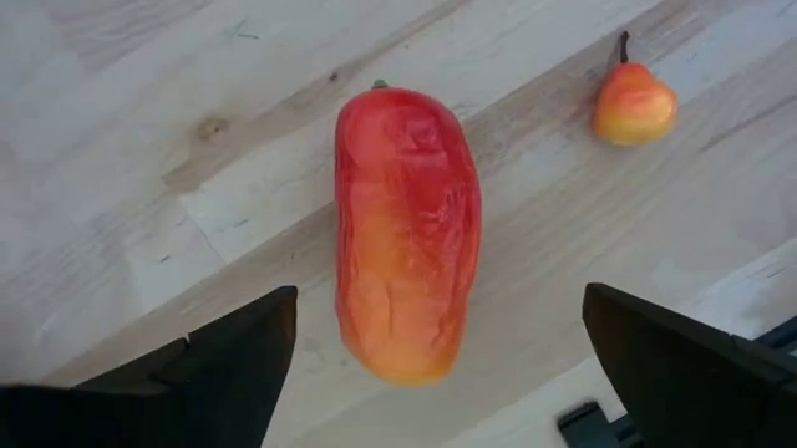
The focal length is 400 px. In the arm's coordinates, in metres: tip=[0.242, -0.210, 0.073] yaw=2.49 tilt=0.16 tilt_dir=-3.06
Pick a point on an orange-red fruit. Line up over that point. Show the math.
Orange-red fruit: pixel (407, 198)
Going straight down, the gripper lands at: (420, 260)
Offset right in the picture ≈ -0.004 m
Offset up in the picture ≈ 0.022 m
Picture right, in the arm's axes = (cos(yaw), sin(yaw)) = (cos(2.49), sin(2.49)) = (-0.795, 0.606)
Picture up, in the arm's axes = (-sin(yaw), cos(yaw)) = (-0.606, -0.795)
Move = offset right * picture right + offset up * picture up = -0.004 * (-0.795, 0.606) + 0.022 * (-0.606, -0.795) = (-0.010, -0.020) m
Goal = tip + move = (0.242, -0.210) + (-0.010, -0.020) = (0.232, -0.230) m
Length of the move = sqrt((-0.010)^2 + (-0.020)^2) = 0.022 m
Lined up already (within 0.02 m)? 0.022 >= 0.02, so no
